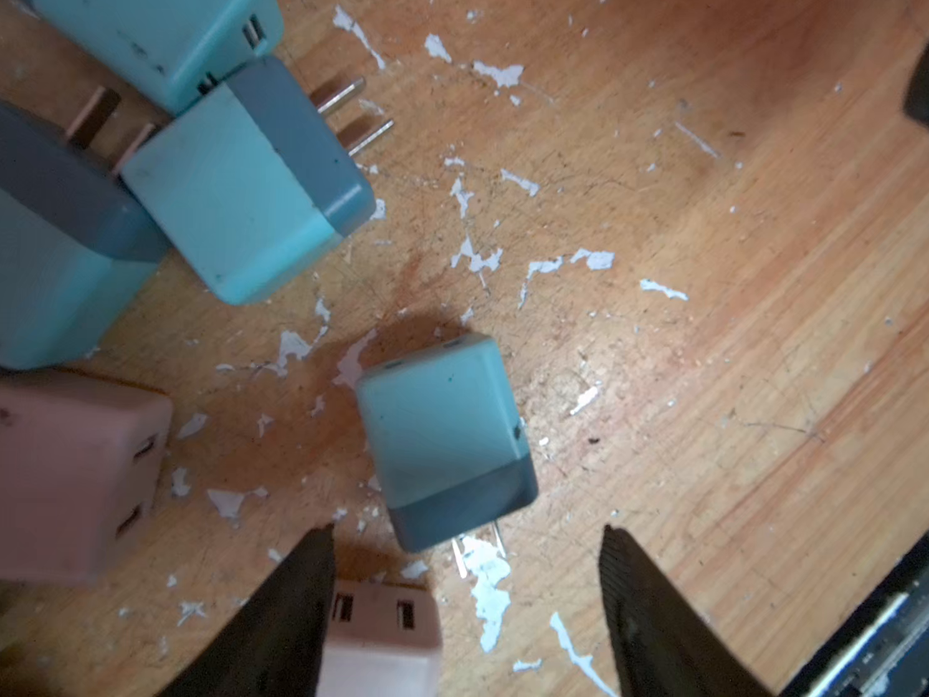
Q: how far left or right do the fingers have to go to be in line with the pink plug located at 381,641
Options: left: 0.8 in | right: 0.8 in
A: left: 0.8 in
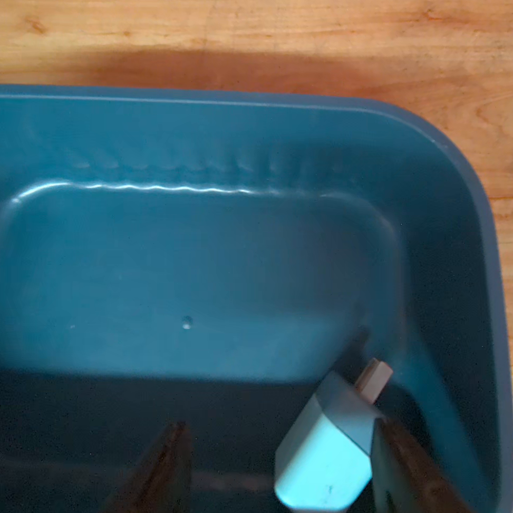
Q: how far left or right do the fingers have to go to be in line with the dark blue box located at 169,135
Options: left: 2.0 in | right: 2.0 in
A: left: 2.0 in
